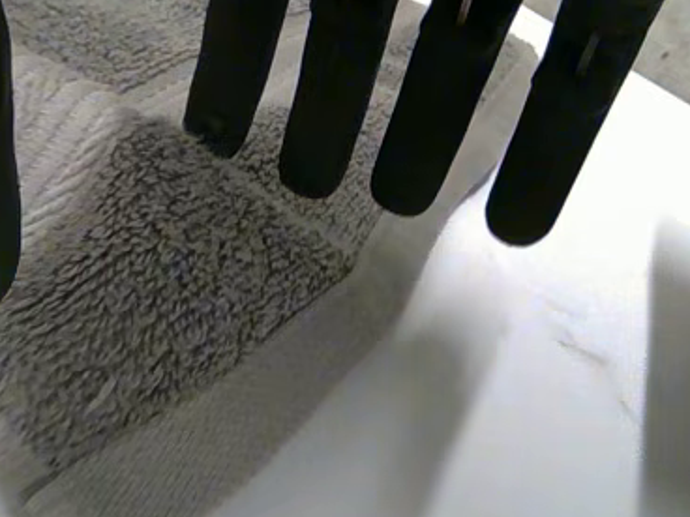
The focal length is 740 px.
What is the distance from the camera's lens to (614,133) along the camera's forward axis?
0.399 meters

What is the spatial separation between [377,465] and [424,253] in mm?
81

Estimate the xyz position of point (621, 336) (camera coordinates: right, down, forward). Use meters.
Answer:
(0.085, 0.024, 0.239)

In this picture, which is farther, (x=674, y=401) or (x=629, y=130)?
(x=629, y=130)

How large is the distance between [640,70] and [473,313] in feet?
1.355

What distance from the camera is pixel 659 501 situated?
0.188 m

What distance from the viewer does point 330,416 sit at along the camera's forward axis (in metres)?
0.158

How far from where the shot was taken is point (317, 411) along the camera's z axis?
158 mm

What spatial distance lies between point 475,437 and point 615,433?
0.160 feet

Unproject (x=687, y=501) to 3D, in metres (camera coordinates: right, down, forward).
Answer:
(0.085, 0.061, 0.193)

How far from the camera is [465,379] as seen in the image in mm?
187

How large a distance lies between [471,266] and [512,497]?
8.2 centimetres

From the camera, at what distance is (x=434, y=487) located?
0.156 m

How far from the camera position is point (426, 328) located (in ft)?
0.646

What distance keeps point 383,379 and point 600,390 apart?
7.2cm

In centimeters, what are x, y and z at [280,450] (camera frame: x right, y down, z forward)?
(-1.3, 3.9, 14.6)

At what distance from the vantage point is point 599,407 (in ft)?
0.672

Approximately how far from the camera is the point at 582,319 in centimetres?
23.6

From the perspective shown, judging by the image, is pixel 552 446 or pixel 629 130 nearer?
pixel 552 446

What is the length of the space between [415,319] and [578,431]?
49 mm
